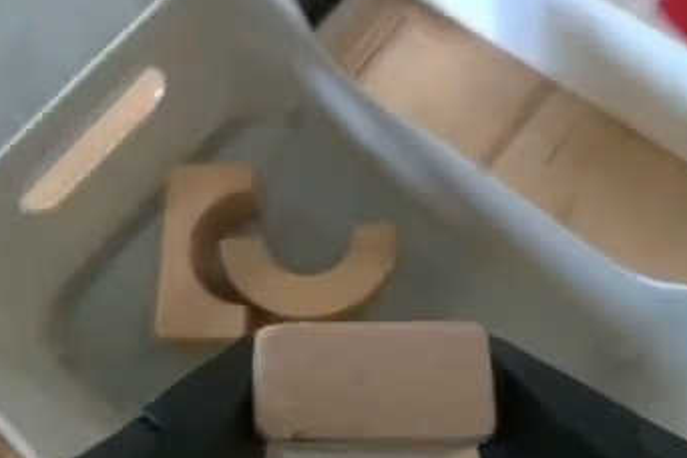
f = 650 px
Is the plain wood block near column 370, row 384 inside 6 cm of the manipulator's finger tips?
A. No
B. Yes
B. Yes

